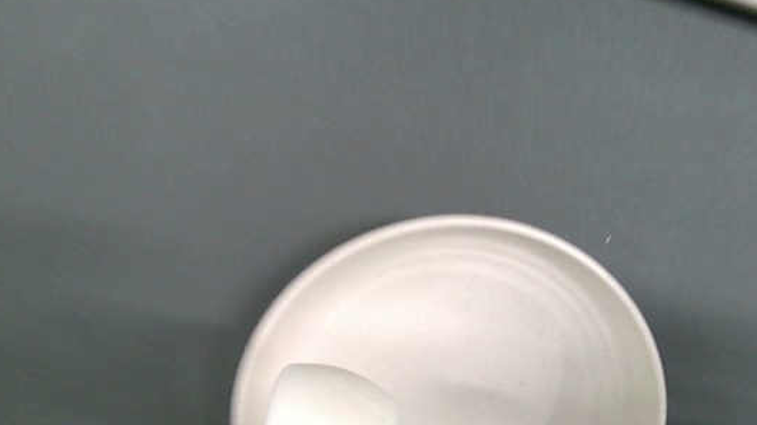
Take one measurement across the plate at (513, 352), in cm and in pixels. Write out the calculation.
Actual span ~ 20.1 cm
Edges: (253, 332), (664, 422)
Apparent span = sqrt((664 - 253)**2 + (422 - 332)**2) = 421 px
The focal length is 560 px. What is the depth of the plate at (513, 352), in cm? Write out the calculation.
Distance from the camera = focal length * actual span / apparent span = 560 * 20.1 / 421 = 26.7 cm
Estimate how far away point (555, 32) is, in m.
0.243
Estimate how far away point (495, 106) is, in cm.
25.1
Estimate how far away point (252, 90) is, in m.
0.248
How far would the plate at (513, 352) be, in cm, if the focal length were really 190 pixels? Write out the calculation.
Distance from the camera = focal length * actual span / apparent span = 190 * 20.1 / 421 = 9.1 cm
